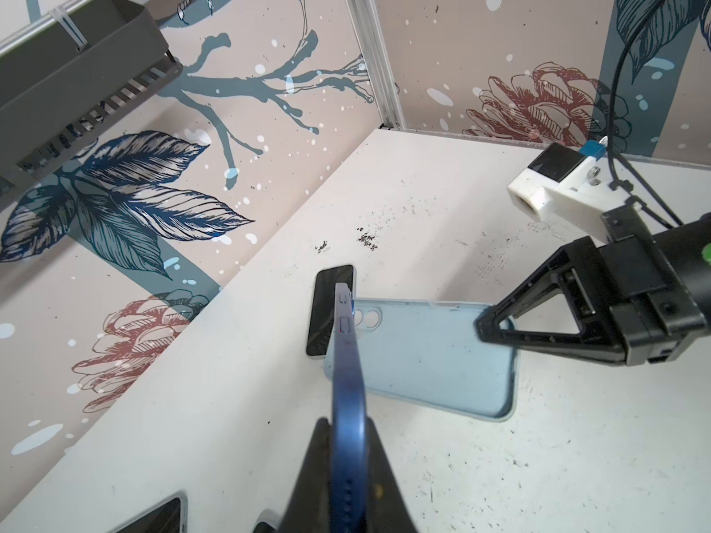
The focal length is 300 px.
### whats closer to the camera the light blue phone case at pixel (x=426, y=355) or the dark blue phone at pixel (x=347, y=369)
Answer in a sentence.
Looking at the light blue phone case at pixel (x=426, y=355) and the dark blue phone at pixel (x=347, y=369), the camera sits closer to the dark blue phone.

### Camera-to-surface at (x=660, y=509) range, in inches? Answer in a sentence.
The surface at (x=660, y=509) is at a depth of 10.0 inches.

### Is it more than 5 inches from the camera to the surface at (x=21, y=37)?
yes

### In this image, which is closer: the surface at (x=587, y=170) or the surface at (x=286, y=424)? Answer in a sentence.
Of the surface at (x=587, y=170) and the surface at (x=286, y=424), the lower depth value goes to the surface at (x=587, y=170).

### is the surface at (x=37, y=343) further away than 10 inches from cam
yes

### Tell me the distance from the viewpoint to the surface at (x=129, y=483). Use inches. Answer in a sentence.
The surface at (x=129, y=483) has a depth from the camera of 17.0 inches.

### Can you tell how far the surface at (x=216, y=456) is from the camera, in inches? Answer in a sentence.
The estimated depth of the surface at (x=216, y=456) from the camera is 16.1 inches.

